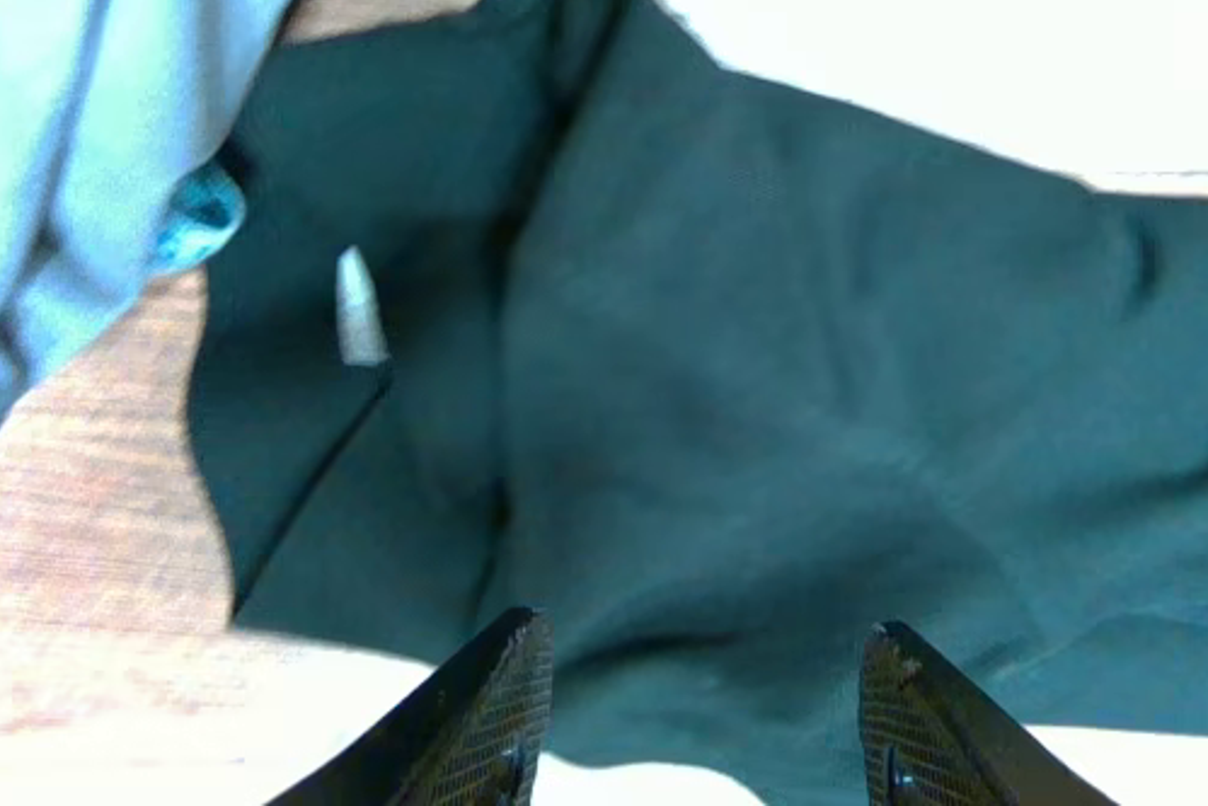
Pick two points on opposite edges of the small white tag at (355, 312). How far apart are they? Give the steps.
True span ≈ 3.1 cm
Edge pixels: (344, 251), (366, 367)
Span in the image = √((366 - 344)² + (367 - 251)²) = 118 px
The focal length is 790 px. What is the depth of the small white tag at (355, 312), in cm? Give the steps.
Depth = focal length · true span / span in the image = 790 · 3.1 / 118 = 20.8 cm
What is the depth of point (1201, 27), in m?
0.21
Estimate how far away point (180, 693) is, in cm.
23.7
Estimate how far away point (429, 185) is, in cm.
20.2
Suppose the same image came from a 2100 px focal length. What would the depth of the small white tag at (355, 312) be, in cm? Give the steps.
Depth = focal length · true span / span in the image = 2100 · 3.1 / 118 = 55.2 cm
